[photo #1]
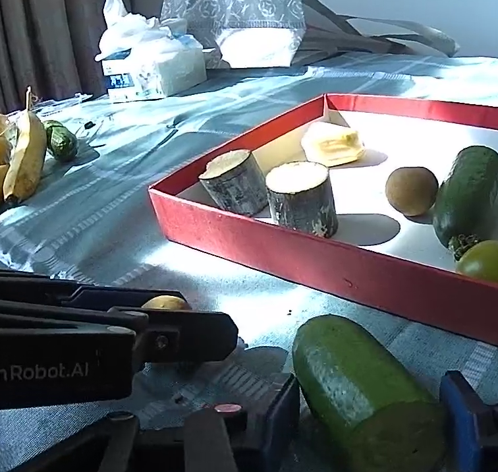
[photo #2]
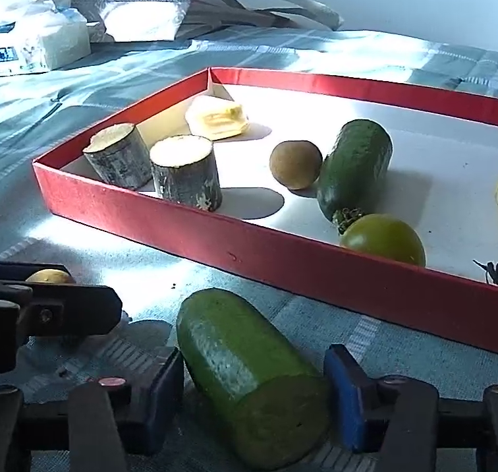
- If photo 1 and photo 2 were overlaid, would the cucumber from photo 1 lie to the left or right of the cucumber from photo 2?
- right
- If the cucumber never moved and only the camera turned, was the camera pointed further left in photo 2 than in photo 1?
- no
